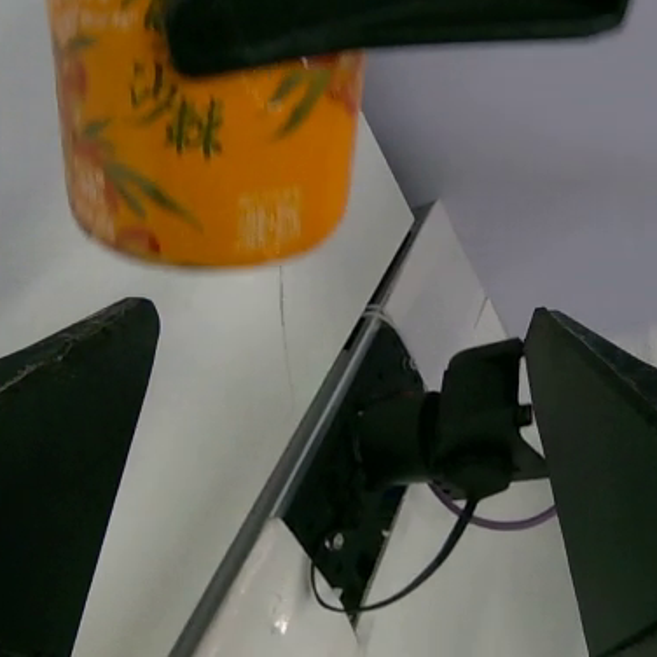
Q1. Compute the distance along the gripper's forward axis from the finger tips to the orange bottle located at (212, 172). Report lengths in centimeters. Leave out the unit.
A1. 1.1

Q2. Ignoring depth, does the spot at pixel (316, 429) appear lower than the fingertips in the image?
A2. yes

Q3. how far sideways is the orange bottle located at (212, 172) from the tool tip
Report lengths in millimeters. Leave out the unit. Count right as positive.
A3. -23

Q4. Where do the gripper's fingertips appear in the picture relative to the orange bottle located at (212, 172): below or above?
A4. below

